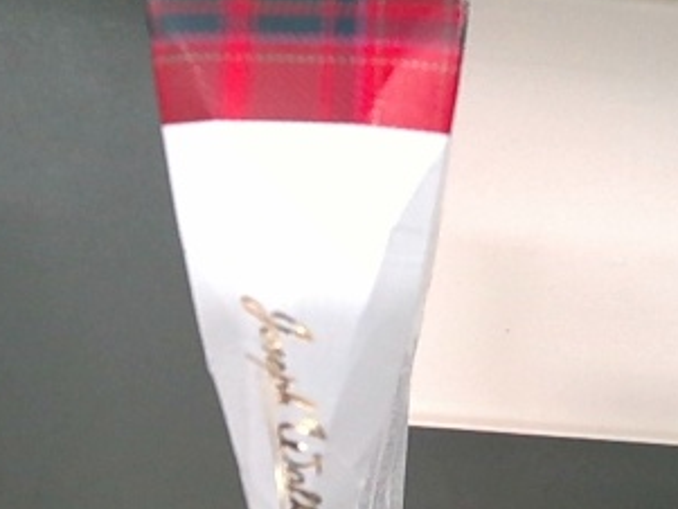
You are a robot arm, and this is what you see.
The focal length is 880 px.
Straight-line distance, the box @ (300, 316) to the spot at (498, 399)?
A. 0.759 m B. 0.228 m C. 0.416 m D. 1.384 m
C
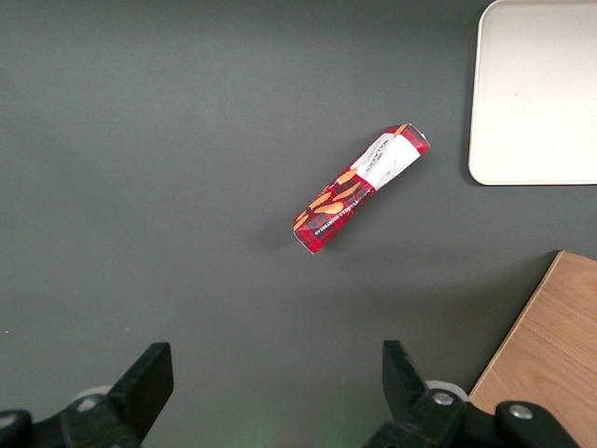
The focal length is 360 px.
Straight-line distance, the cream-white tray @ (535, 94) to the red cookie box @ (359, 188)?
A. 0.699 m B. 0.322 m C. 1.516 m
B
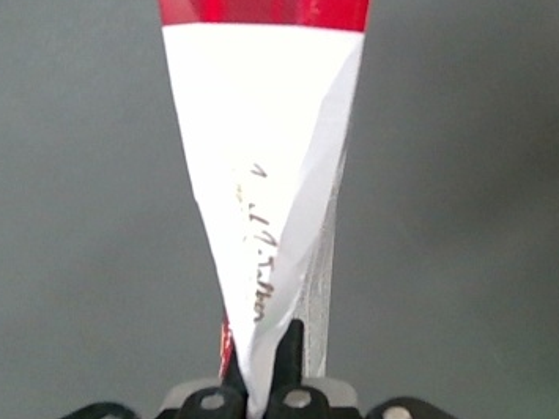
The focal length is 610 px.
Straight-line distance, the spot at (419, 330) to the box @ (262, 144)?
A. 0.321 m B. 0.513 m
B
